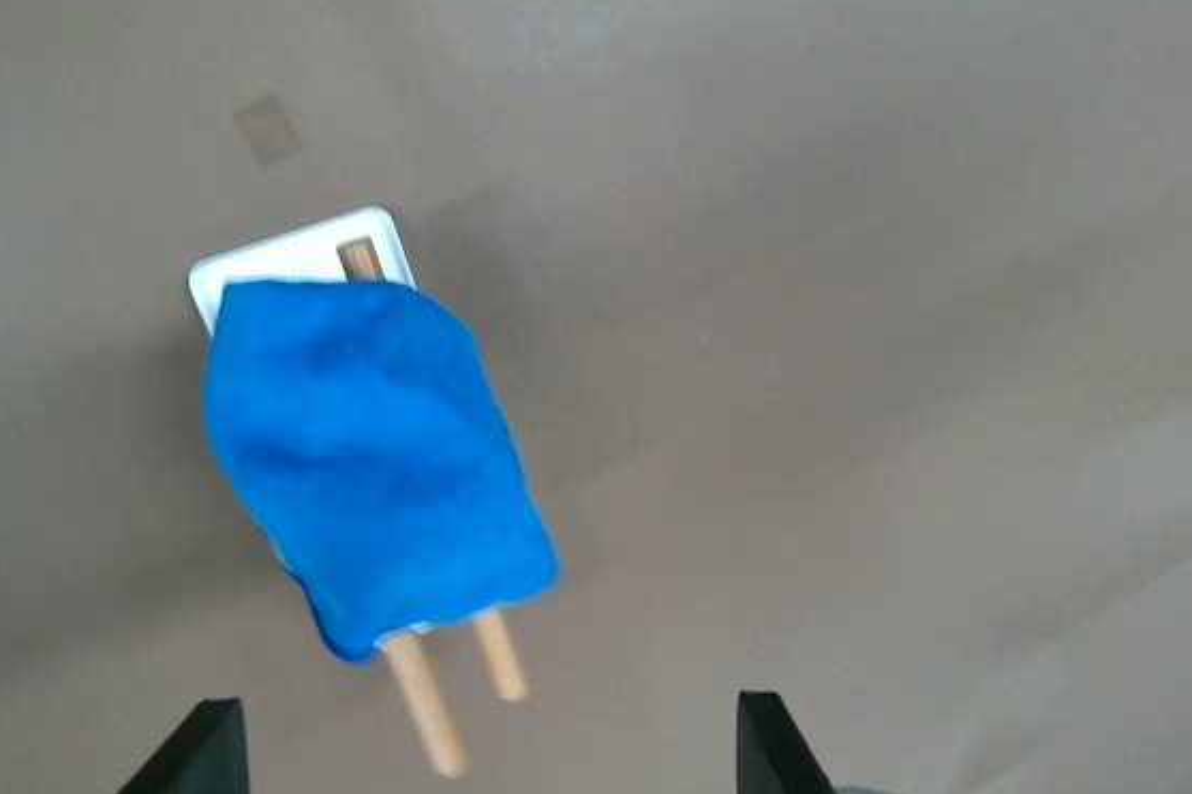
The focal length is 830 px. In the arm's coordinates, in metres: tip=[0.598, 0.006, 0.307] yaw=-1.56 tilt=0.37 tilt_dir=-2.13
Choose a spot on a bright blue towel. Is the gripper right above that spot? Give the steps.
Bright blue towel: at (358, 431)
Going straight down, the gripper lands at: (386, 450)
Gap right in the picture ≈ -0.010 m
Gap up in the picture ≈ 0.008 m
Picture right, in the arm's axes = (cos(yaw), sin(yaw)) = (cos(-1.56), sin(-1.56)) = (0.011, -1.000)
Picture up, in the arm's axes = (-sin(yaw), cos(yaw)) = (1.000, 0.011)
Move = gap right × picture right + gap up × picture up = -0.010 × (0.011, -1.000) + 0.008 × (1.000, 0.011) = (0.008, 0.010) m
Target = tip + move = (0.598, 0.006) + (0.008, 0.010) = (0.606, 0.016) m
Distance to move = √(0.008² + 0.010²) = 0.013 m
Lined up (within 0.02 m)? 0.013 < 0.02, so yes
